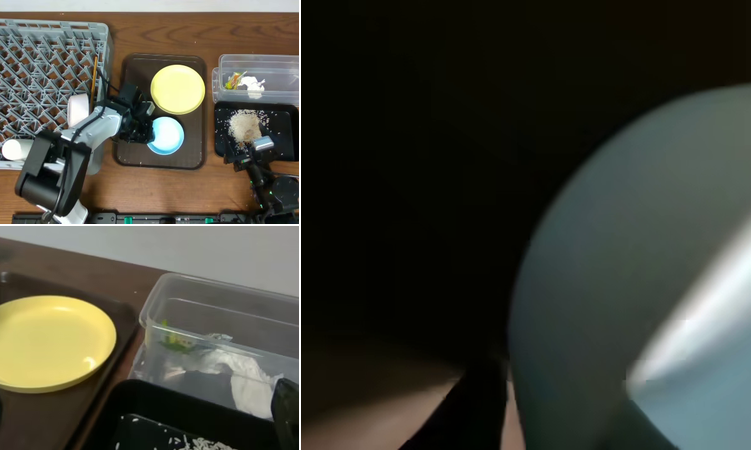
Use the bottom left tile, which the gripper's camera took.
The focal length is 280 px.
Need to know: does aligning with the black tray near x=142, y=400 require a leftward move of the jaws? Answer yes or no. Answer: no
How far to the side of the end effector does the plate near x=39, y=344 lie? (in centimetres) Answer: left: 12 cm
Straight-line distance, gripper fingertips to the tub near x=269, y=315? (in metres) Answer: 0.30 m
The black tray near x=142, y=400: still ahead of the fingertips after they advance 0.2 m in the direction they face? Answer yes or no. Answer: no
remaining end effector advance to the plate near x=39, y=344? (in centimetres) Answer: 23 cm
